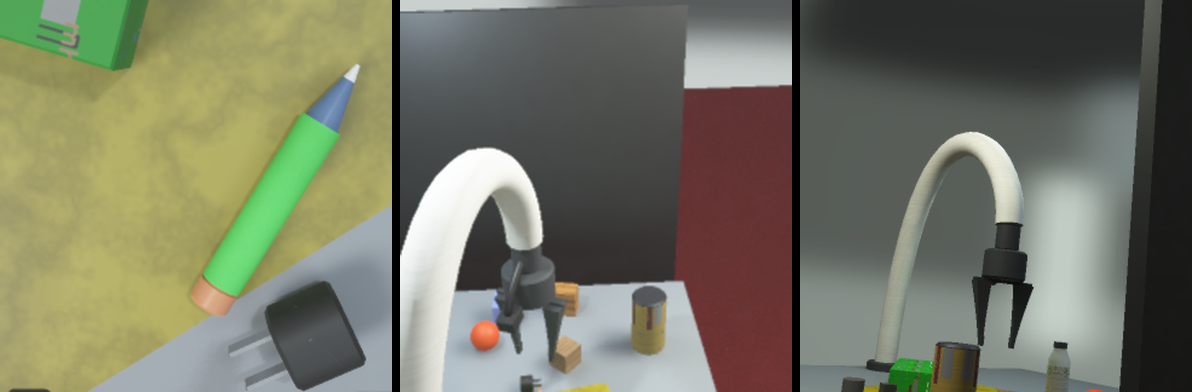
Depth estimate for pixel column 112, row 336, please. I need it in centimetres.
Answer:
~23.9 centimeters.
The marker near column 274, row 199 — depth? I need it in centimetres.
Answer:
~21.5 centimeters.
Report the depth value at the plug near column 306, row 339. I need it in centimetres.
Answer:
~21.1 centimeters.
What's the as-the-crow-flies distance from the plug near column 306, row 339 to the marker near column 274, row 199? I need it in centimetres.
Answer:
~4.3 centimeters.
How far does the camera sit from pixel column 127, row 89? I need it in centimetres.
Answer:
~22.3 centimeters.
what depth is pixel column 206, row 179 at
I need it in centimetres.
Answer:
~22.8 centimeters.
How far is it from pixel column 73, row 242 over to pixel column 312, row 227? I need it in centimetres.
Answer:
~7.8 centimeters.
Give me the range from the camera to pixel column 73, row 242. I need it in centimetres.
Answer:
~23.3 centimeters.
